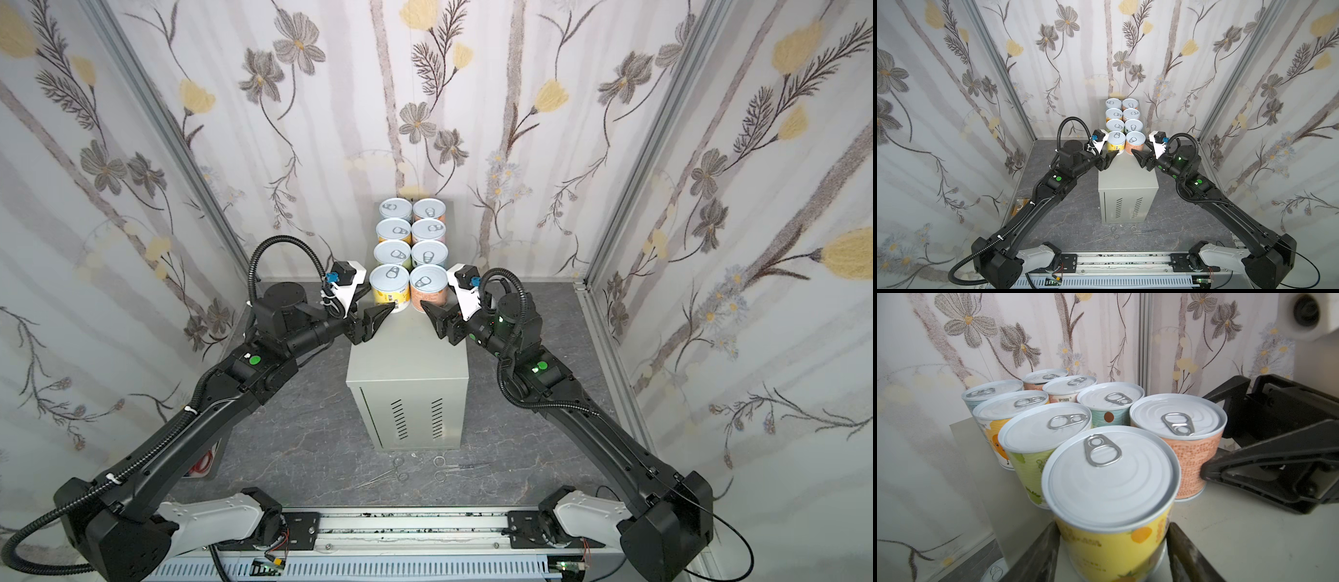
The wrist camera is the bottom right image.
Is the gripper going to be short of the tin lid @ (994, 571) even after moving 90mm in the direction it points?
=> yep
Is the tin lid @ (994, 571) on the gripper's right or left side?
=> Relative to the end effector, the tin lid @ (994, 571) falls on the left.
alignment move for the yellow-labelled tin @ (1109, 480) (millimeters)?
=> Aligning the claw with the yellow-labelled tin @ (1109, 480) in the end effector's frame takes 1mm left and 32mm up.
